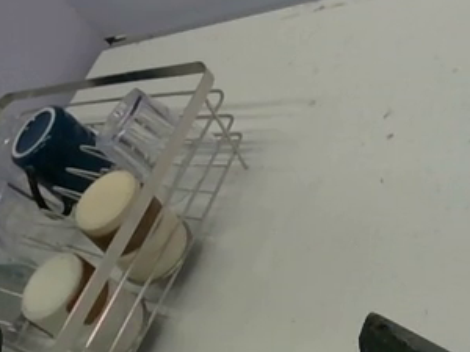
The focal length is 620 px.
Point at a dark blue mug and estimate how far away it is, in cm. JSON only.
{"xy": [54, 149], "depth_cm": 66.5}
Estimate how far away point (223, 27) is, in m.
0.788
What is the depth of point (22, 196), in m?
0.689
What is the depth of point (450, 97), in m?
0.497
